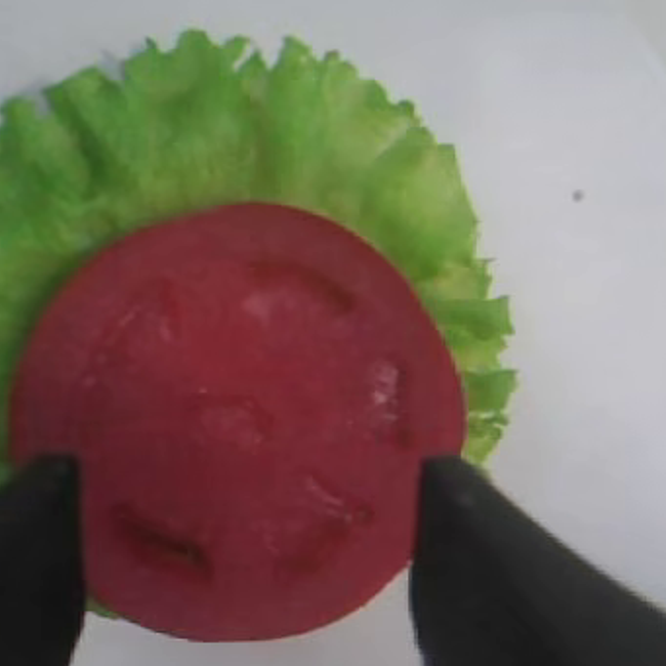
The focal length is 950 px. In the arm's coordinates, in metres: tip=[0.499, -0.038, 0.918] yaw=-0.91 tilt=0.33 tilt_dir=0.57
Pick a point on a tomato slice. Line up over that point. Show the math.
Tomato slice: at (235, 416)
Where the gripper would land: (241, 456)
Gap right in the picture ≈ -0.001 m
Gap up in the picture ≈ 0.007 m
Picture right, in the arm's axes = (cos(yaw), sin(yaw)) = (cos(-0.91), sin(-0.91)) = (0.614, -0.790)
Picture up, in the arm's axes = (-sin(yaw), cos(yaw)) = (0.790, 0.614)
Move = gap right × picture right + gap up × picture up = -0.001 × (0.614, -0.790) + 0.007 × (0.790, 0.614) = (0.005, 0.005) m
New position = tip + move = (0.499, -0.038) + (0.005, 0.005) = (0.504, -0.033) m
Length of the move = √(0.005² + 0.005²) = 0.007 m
Lined up to begin with (within 0.02 m)? 0.007 < 0.02, so yes
